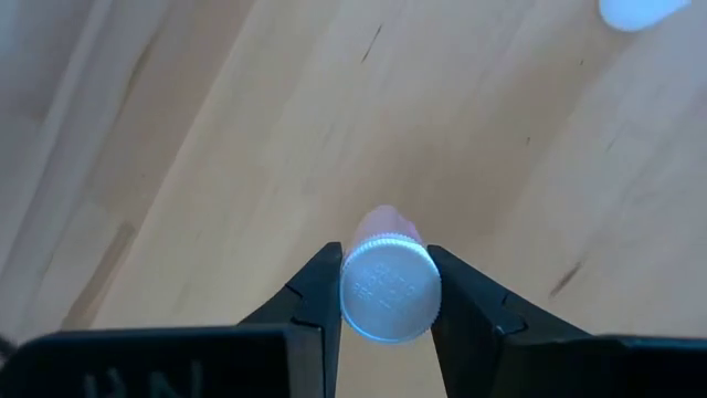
Say the depth of the point at [372, 303]. I need it in centimetres. -> The depth of the point at [372, 303] is 8.9 cm.
What depth would a depth sensor at the camera report for the whitish cap seen at [386, 290]? I need it in centimetres. -> Relative to the camera, the whitish cap seen at [386, 290] sits at a depth of 8.9 cm.
Measure the whitish cap seen at [386, 290] to the point at [505, 321], straight line. I need it in centimetres. -> The distance of the whitish cap seen at [386, 290] from the point at [505, 321] is about 3.3 cm.
I want to know how far the point at [440, 272] is from the camera. I need it in centimetres. -> As far as I can tell, the point at [440, 272] is 8.6 cm from the camera.
Along the viewing direction, how far away is the point at [167, 280]? I need it in centimetres. -> The distance from the camera to the point at [167, 280] is 23.8 cm.
What's the distance to the point at [227, 84] from the camera position? I need it in centimetres. -> From where the picture was taken, the point at [227, 84] is about 21.9 cm away.
Tell which is farther away: the point at [547, 294] or the point at [505, 321]. -> Comparing the point at [547, 294] with the point at [505, 321], the object at greater depth is the point at [547, 294].
Find the distance between the point at [601, 252] and the camera. I need it in centimetres. -> The distance from the camera to the point at [601, 252] comes out to 19.8 cm.
